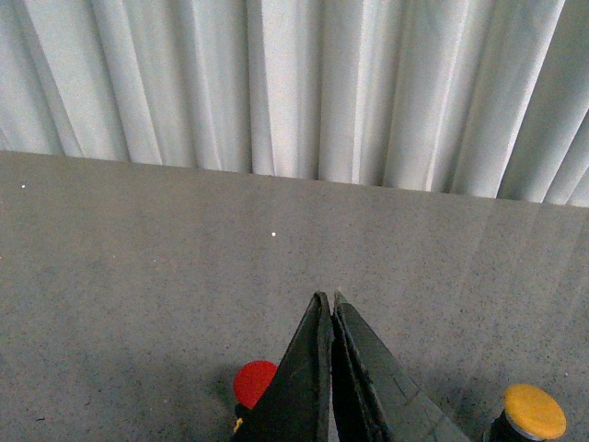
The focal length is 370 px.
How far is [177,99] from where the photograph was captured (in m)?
0.708

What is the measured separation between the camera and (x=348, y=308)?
0.092 metres

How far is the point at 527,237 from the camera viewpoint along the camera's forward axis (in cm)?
57.2

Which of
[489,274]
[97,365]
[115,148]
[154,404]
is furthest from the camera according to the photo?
[115,148]

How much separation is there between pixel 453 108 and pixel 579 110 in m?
0.179

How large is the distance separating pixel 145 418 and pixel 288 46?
1.844ft

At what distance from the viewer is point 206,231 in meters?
0.581

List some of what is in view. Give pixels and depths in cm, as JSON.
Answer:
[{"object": "red-capped button", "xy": [255, 383], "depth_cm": 26.6}, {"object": "yellow button", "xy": [534, 411], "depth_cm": 24.6}]

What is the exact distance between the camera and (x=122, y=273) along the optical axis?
0.488m

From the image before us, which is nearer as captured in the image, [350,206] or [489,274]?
[489,274]

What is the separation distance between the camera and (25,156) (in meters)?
0.867

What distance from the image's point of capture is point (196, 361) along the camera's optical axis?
0.368 metres

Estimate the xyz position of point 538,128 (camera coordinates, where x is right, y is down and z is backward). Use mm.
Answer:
(405, -162, -602)

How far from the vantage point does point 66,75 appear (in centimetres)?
70.1

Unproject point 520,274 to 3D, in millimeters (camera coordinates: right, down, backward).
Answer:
(305, 65, -491)

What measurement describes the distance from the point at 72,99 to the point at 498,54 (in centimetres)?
77.6

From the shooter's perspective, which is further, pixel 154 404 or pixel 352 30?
pixel 352 30

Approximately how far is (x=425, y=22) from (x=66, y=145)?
758mm
